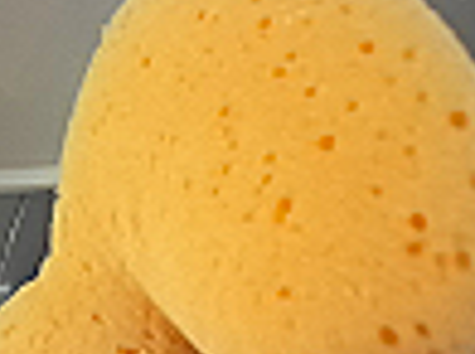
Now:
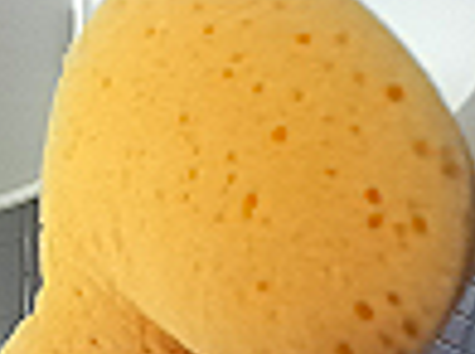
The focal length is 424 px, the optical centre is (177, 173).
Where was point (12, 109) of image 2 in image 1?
[78, 61]
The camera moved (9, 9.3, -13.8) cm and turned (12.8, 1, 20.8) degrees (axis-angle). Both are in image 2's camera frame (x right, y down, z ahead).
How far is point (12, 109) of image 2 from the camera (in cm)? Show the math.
In image 1: (78, 61)
Lens distortion: small
With the camera's turn undone = (78, 61) rotated by (-12.8, -1, -20.8) degrees = (57, 198)
Shift in y = 198 - 109 = 89 px
Pixels from centre = 198 - 173 = 25 px
Depth = (focal length × move down - pixels from centre × move ahead) / shift = (424 × 9.3 - 25 × (-13.8)) / 89 = (3943.2 - (-345)) / 89 = 4288.2 / 89 = 48.2 cm
